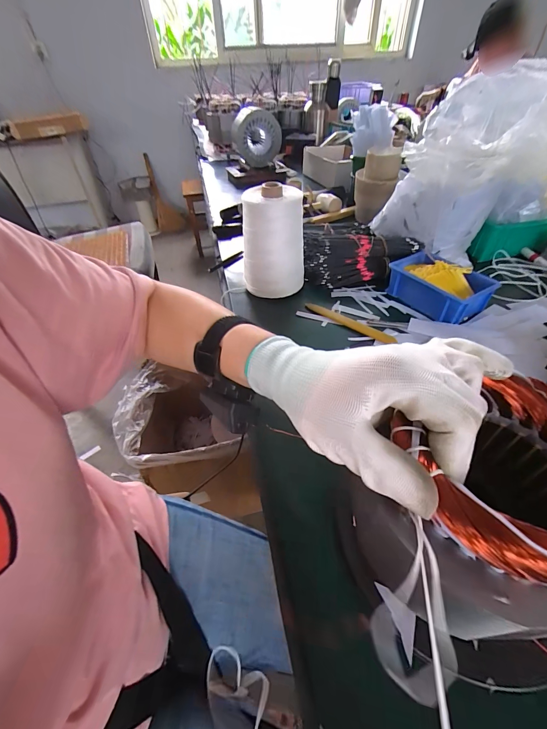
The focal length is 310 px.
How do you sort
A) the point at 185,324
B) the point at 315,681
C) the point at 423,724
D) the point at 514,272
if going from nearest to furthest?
the point at 423,724
the point at 315,681
the point at 185,324
the point at 514,272

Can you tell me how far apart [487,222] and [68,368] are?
0.72 metres

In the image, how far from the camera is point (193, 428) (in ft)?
3.65

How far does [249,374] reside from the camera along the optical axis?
250mm

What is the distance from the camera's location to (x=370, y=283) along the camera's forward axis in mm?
592

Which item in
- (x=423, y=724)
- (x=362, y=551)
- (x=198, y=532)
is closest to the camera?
(x=423, y=724)

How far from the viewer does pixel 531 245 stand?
2.101 ft

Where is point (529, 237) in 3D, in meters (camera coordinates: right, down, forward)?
(0.516, -0.256, 0.620)

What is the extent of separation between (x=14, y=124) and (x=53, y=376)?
2451mm

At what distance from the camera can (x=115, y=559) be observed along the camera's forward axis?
0.32 metres

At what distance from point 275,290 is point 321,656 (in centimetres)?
47.4

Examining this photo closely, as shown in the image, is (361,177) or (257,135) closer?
(361,177)

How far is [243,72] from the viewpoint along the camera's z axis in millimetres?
1857

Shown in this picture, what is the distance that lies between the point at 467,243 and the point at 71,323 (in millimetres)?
653

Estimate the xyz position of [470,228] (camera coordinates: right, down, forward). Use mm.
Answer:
(352, -243, 550)

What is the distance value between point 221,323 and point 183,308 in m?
0.05

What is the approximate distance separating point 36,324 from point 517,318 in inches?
24.36

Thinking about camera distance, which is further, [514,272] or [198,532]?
[514,272]

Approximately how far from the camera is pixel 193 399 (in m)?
1.16

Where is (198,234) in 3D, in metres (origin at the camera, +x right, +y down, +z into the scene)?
(-0.612, -1.058, 2.503)

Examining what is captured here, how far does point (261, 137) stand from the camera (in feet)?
3.32

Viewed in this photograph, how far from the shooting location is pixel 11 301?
20.0 cm

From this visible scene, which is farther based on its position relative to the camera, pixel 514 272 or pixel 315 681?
pixel 514 272
